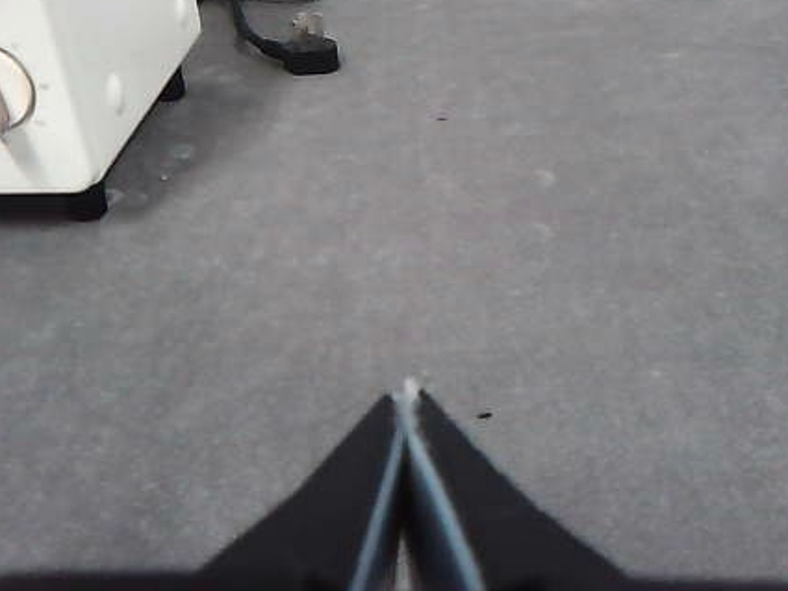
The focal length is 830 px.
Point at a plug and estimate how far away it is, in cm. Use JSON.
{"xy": [312, 54], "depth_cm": 55.9}
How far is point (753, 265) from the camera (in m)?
0.36
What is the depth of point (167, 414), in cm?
29.7
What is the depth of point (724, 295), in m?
0.35
